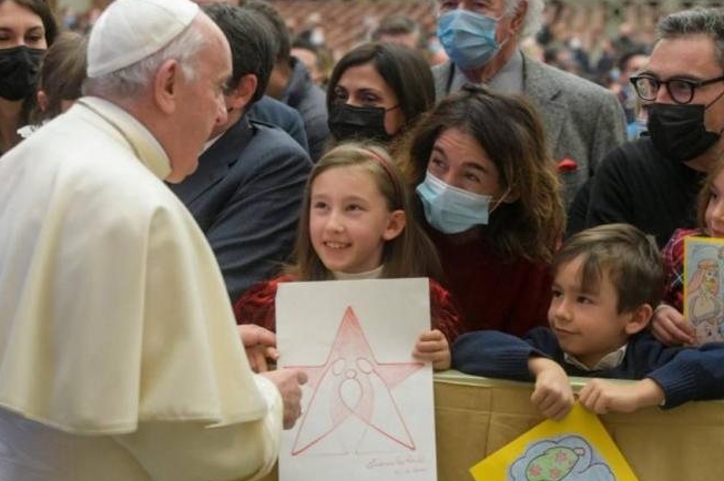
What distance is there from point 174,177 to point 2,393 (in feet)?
2.01

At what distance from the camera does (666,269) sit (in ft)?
11.7

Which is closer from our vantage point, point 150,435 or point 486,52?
point 150,435

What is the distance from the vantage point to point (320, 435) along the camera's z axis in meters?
3.26

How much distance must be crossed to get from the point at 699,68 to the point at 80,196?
7.03 feet

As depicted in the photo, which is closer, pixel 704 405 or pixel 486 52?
pixel 704 405

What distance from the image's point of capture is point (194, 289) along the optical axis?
2.59 m

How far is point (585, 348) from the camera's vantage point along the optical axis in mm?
3389

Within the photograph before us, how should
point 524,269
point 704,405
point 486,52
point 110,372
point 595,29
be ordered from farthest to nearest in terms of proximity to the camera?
1. point 595,29
2. point 486,52
3. point 524,269
4. point 704,405
5. point 110,372

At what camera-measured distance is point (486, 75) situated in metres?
4.98

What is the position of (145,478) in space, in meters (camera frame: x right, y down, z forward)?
(-0.43, 0.48, 2.73)

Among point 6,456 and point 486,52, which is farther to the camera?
point 486,52

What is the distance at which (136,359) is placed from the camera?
251 cm

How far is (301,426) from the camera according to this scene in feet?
10.7

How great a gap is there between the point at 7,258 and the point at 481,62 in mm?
2633

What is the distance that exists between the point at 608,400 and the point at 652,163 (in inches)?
47.7

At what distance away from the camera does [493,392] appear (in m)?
3.24

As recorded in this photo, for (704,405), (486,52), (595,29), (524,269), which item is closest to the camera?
(704,405)

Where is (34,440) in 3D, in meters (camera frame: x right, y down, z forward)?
(-0.64, 0.39, 2.67)

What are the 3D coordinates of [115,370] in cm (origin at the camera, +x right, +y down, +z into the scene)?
(-45, 24, 249)

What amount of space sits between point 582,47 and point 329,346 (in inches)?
867

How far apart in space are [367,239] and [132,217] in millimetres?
1115

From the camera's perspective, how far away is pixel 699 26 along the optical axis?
158 inches
